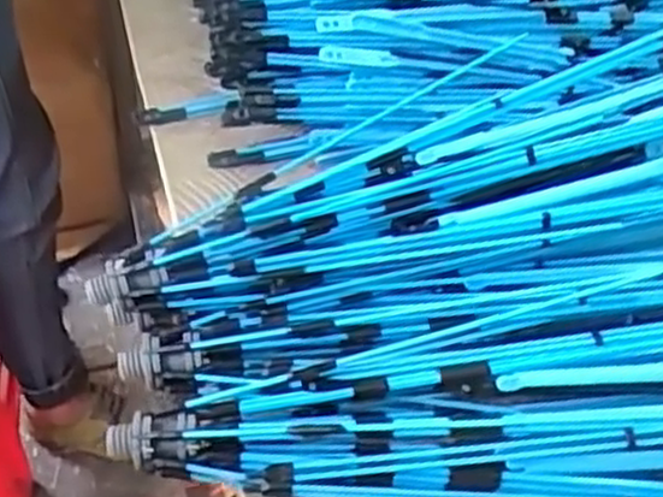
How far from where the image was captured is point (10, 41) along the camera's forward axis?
1.064m

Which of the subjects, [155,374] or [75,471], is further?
[75,471]

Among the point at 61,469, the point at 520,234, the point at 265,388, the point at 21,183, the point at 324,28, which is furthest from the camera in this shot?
the point at 61,469

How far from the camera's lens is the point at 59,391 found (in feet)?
4.095

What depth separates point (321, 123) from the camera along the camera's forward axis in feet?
1.869

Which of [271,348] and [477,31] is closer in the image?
[271,348]

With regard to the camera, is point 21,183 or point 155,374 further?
point 21,183

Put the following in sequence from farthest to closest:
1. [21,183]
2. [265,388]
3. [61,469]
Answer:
[61,469] → [21,183] → [265,388]

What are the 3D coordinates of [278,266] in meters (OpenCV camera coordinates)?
(-0.024, 0.008, 0.409)

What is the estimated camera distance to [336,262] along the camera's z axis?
0.410 m

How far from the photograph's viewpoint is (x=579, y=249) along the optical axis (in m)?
0.426

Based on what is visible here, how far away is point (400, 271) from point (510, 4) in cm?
26.3

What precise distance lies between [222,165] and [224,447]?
23.3cm

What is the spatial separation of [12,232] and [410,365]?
858 millimetres

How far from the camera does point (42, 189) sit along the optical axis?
1140mm

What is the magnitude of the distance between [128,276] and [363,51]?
9.54 inches

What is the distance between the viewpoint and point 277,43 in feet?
1.861

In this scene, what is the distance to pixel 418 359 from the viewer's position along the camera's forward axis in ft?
1.276

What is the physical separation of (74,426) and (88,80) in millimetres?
526

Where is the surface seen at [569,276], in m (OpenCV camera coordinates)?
(0.108, 0.013, 0.428)

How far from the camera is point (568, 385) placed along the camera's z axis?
387 millimetres

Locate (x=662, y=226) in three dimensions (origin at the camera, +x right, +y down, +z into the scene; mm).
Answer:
(152, -10, 435)

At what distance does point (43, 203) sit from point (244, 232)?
0.797m
